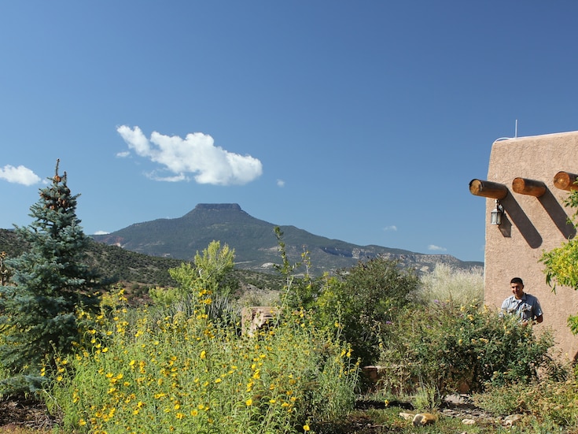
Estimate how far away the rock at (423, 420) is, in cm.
655.1
